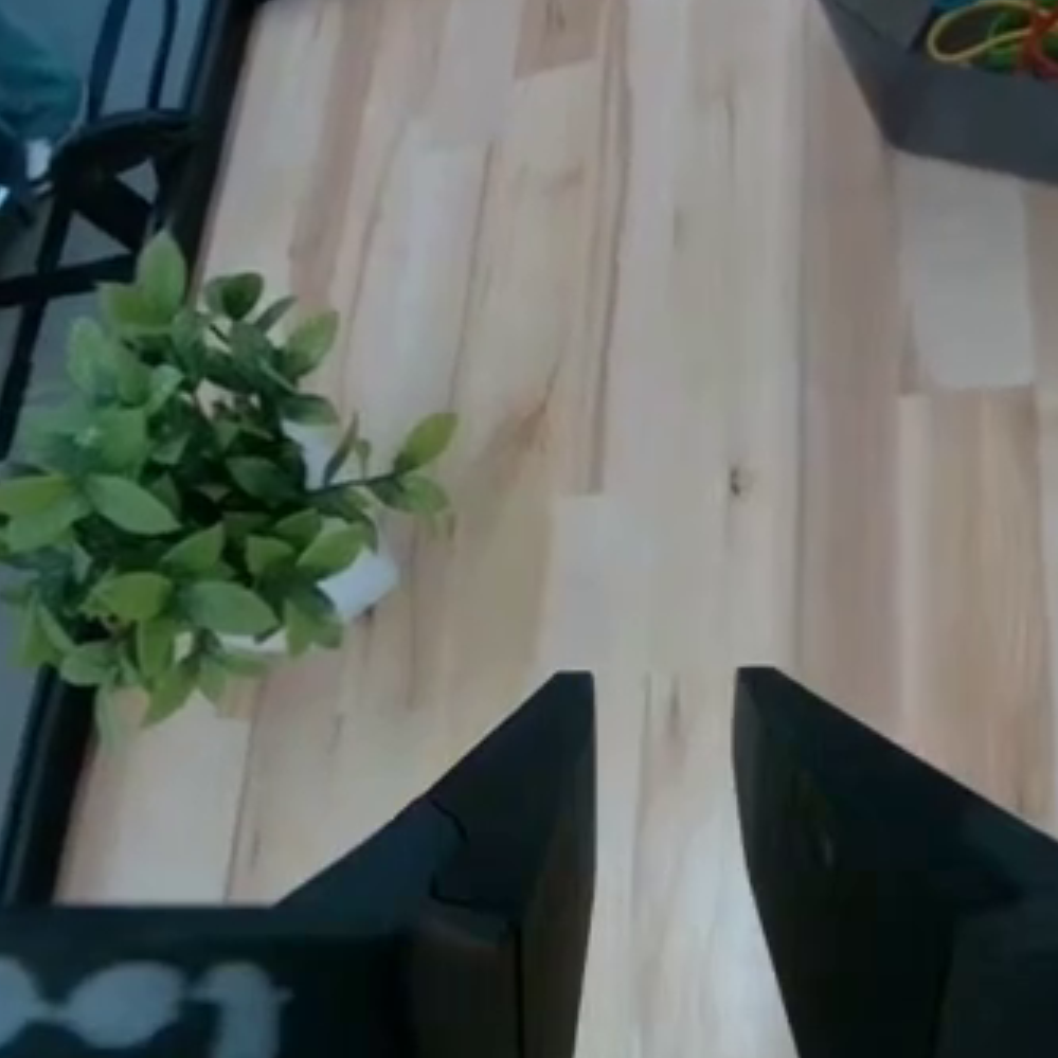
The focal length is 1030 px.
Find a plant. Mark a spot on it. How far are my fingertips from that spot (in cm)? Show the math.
Where the fingertips would meet: at (673, 718), depth ≈ 11.0 cm
Plant: at (173, 525), depth ≈ 28.5 cm
Forward = object depth − fingertip depth = 28.5 − 11.0 = 17.5 cm
Right of the fingertips ≈ -12.2 cm
Down from the fingertips ≈ -2.3 cm
Distance = √(forward² + right² + down²) = √(17.5² + (-12.2)² + (-2.3)²) = 21.5 cm
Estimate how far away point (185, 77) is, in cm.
56.9
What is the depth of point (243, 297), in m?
0.356
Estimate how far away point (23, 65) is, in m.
2.039
